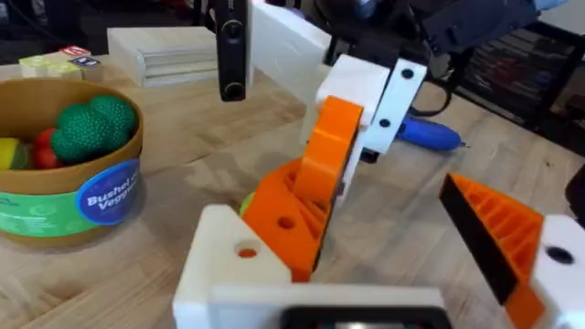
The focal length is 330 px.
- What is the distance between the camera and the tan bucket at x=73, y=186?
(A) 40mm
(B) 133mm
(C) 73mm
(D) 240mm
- (D) 240mm
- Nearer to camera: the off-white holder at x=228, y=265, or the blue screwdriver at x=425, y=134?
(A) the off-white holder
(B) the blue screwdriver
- (A) the off-white holder
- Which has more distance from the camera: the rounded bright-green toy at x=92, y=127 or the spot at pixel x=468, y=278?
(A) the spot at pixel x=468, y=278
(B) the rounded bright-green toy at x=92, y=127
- (A) the spot at pixel x=468, y=278
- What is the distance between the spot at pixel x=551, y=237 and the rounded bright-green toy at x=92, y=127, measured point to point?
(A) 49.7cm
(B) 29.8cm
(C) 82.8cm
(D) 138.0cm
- (B) 29.8cm
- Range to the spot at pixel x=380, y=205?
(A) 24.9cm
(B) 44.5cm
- (B) 44.5cm
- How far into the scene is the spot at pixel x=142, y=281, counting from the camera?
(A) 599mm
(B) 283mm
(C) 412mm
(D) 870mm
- (B) 283mm
